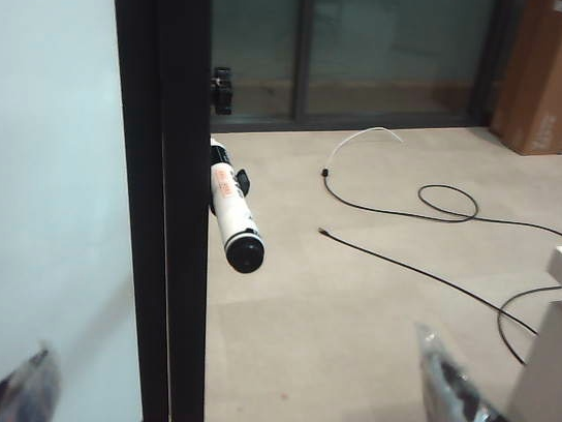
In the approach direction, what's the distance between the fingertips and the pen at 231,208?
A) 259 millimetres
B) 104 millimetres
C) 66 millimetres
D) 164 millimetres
B) 104 millimetres
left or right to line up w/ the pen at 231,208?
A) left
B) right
A) left
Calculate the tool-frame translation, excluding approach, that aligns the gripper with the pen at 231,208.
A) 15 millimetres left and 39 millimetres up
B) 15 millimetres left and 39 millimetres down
B) 15 millimetres left and 39 millimetres down
